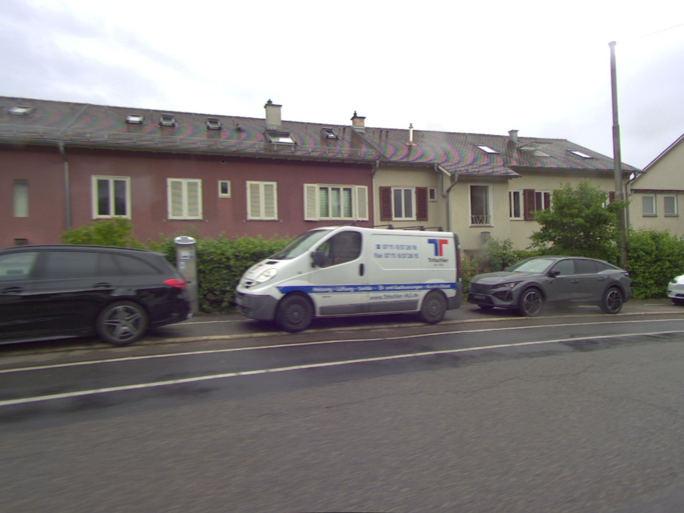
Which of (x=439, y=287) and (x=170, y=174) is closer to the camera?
(x=439, y=287)

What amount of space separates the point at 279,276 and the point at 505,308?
260 inches

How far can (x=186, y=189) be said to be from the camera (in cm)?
1582

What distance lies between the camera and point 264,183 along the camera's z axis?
55.1 ft

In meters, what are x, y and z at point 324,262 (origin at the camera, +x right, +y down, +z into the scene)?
(-0.32, 0.11, 7.79)

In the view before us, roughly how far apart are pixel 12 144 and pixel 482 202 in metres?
18.1

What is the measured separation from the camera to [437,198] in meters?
19.0

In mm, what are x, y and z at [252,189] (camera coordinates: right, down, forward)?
(-3508, -2522, 16638)

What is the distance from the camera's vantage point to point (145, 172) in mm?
15386

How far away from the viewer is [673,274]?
13984 millimetres

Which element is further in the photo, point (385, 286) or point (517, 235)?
point (517, 235)

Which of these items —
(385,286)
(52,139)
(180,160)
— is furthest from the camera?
(180,160)

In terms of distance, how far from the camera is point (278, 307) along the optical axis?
7.49 meters

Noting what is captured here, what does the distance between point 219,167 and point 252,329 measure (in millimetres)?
10313

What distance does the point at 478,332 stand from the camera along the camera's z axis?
26.0ft

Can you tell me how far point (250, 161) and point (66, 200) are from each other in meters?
6.42

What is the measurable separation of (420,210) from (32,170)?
48.2ft

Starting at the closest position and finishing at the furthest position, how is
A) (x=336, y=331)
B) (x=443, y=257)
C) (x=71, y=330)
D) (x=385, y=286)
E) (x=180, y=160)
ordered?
(x=71, y=330) < (x=336, y=331) < (x=385, y=286) < (x=443, y=257) < (x=180, y=160)

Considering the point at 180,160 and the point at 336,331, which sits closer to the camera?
the point at 336,331

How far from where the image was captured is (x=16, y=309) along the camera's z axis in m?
5.67

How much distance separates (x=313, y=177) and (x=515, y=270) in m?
9.59

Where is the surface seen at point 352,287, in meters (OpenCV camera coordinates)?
(0.19, 0.58, 8.09)

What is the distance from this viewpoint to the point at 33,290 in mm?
5646
